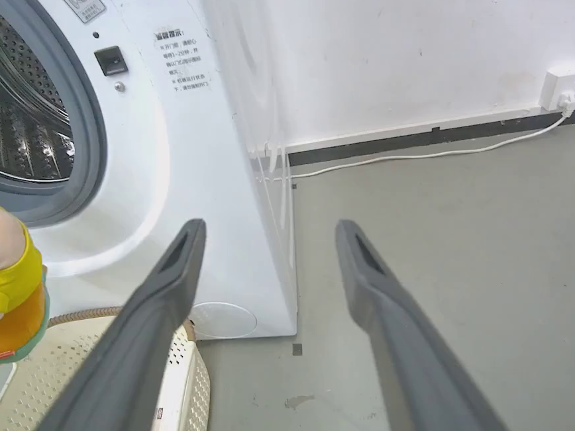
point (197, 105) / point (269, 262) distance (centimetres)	21.5
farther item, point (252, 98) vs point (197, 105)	point (252, 98)
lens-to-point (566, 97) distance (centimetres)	79.6
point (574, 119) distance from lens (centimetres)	86.8
